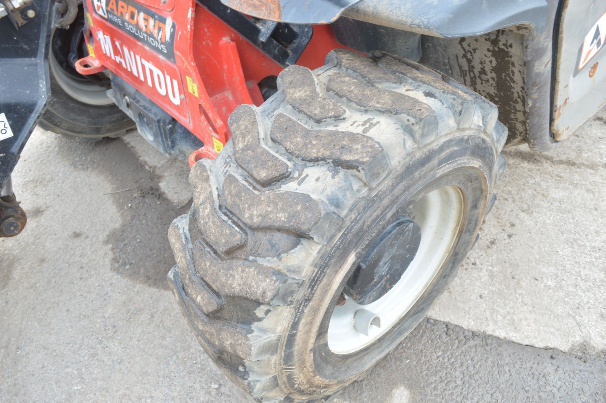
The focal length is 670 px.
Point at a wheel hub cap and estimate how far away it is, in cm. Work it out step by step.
Location: (385, 262)
Edge pixels: (354, 300), (415, 222)
Apparent span = sqrt((415 - 354)**2 + (300 - 222)**2) = 99 px
True span ~ 21.8 cm
Distance from the camera = focal length * true span / apparent span = 670 * 21.8 / 99 = 147.5 cm
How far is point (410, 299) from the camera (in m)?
1.79
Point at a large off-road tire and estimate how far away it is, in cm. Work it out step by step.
Location: (331, 219)
Edge pixels: (214, 360), (445, 79)
Apparent span = sqrt((445 - 214)**2 + (360 - 79)**2) = 364 px
True span ~ 74.0 cm
Distance from the camera = focal length * true span / apparent span = 670 * 74.0 / 364 = 136.2 cm
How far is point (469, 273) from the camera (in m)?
2.09
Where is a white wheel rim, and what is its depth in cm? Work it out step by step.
Location: (412, 279)
Edge pixels: (342, 353), (462, 196)
Apparent span = sqrt((462 - 342)**2 + (353 - 196)**2) = 198 px
True span ~ 51.3 cm
Distance from the camera = focal length * true span / apparent span = 670 * 51.3 / 198 = 173.6 cm
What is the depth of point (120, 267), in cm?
220.8
